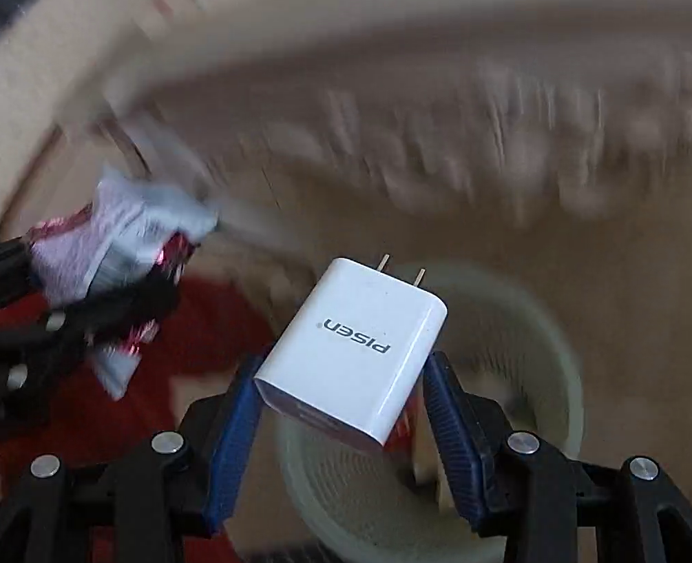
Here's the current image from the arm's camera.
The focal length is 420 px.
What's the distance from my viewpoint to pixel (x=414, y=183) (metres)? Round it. It's 0.27 metres away.
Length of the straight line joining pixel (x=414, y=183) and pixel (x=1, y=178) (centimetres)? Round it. That's roughly 292 centimetres.
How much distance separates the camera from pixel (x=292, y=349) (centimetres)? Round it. Close to 11 centimetres.
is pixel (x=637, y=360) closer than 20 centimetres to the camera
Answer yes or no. no
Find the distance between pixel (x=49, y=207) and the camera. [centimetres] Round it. It's about 176 centimetres away.
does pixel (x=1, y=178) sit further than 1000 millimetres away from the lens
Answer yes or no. yes
